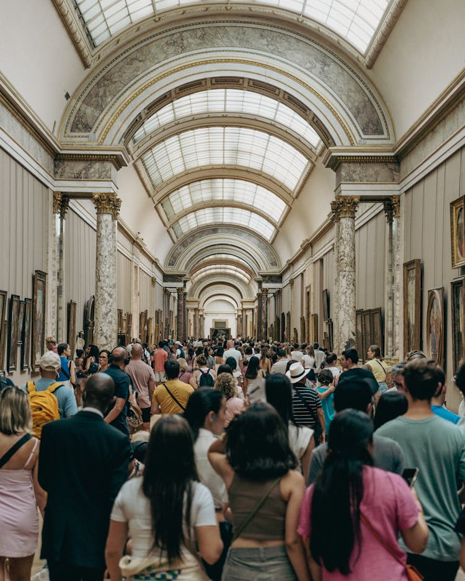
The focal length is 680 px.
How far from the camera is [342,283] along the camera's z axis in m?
18.4

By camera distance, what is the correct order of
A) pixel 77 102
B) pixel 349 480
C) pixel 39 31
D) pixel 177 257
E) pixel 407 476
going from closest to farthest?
1. pixel 349 480
2. pixel 407 476
3. pixel 39 31
4. pixel 77 102
5. pixel 177 257

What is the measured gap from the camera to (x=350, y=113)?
1911 cm

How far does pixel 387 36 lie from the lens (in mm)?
16969

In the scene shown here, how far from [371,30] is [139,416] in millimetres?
12771

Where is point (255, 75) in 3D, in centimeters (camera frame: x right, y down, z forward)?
(66, -622, 1961)

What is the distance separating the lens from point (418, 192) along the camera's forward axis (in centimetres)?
1686

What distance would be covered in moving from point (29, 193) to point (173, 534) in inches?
560

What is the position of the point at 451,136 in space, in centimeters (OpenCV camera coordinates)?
(455, -319, 1404)

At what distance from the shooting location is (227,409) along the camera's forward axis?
6789mm

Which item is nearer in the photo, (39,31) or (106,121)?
(39,31)

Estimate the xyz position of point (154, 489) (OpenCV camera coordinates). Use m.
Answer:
(-0.37, 0.94, 3.21)

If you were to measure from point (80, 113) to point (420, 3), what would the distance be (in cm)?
941

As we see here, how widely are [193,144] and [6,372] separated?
68.9 feet

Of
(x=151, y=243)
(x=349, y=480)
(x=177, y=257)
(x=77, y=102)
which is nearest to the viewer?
(x=349, y=480)

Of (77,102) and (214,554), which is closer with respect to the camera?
(214,554)

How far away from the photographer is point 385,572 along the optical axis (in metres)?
3.05

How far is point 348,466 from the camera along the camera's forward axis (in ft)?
10.1

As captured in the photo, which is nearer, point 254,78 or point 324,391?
point 324,391

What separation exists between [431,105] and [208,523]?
13.7m

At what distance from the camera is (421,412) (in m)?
4.09

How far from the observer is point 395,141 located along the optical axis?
18734 millimetres

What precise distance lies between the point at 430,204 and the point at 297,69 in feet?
21.1
